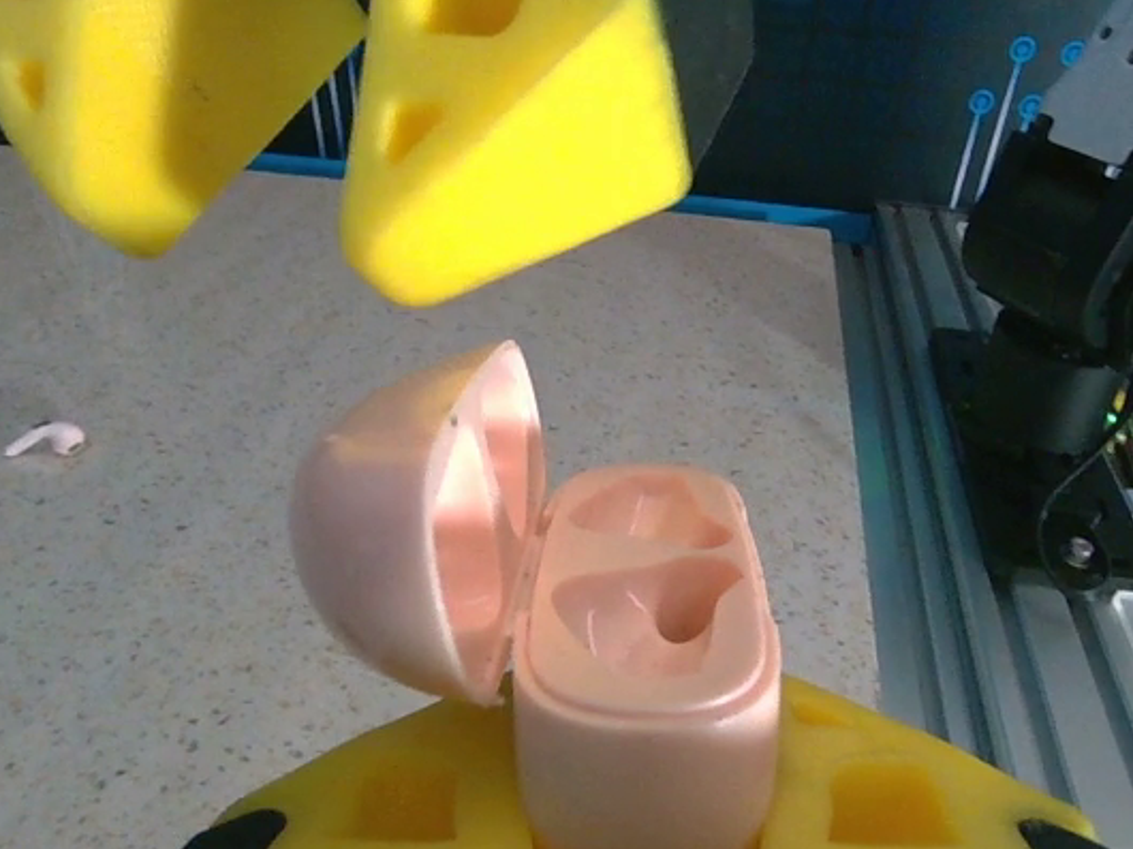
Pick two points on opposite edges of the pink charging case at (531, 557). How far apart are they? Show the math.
True size ≈ 4.6 cm
Edges: (388, 388), (760, 827)
Apparent size = √((760 - 388)² + (827 - 388)²) = 575 px
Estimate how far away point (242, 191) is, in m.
0.640
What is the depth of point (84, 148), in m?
0.088
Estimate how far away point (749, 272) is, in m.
0.566
